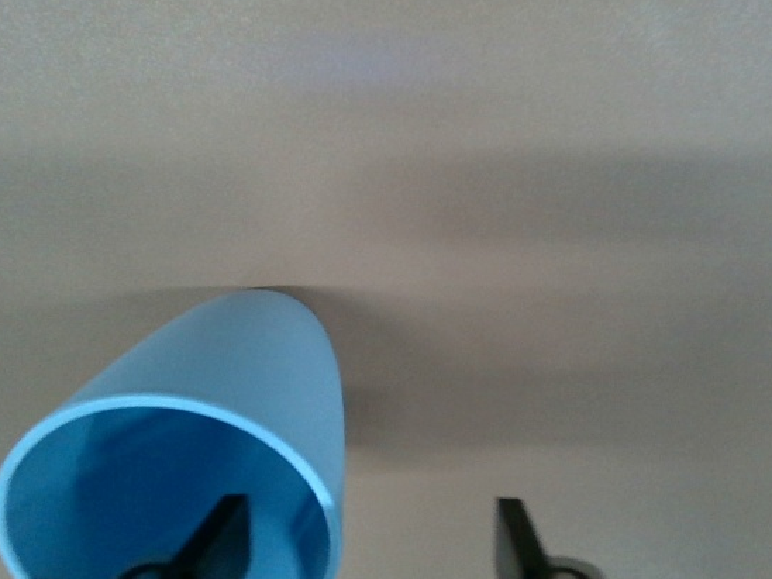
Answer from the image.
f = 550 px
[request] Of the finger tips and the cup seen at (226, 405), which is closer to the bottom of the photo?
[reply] The finger tips
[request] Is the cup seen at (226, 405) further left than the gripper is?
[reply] Yes
